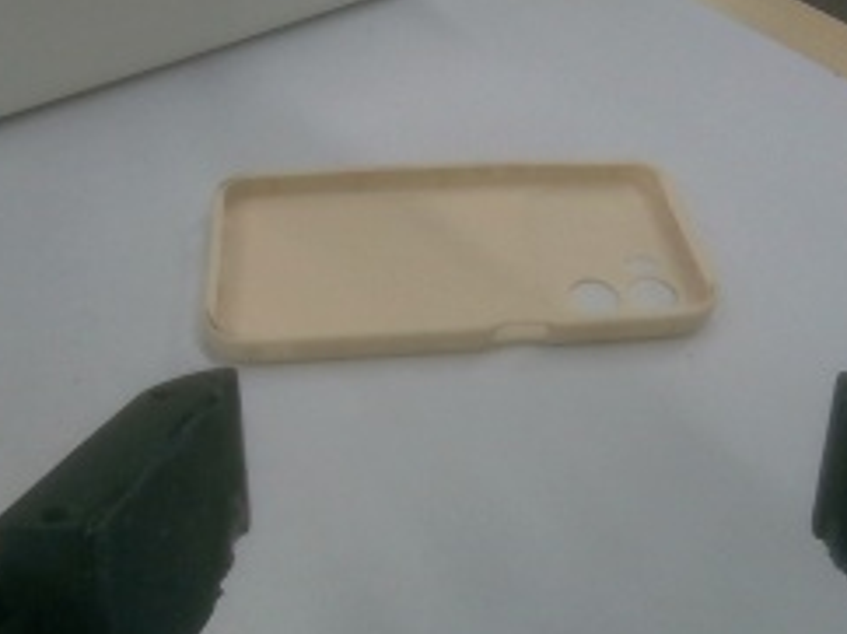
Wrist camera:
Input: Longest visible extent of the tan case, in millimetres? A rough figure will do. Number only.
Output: 169
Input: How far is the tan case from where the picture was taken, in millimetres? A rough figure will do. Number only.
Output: 269
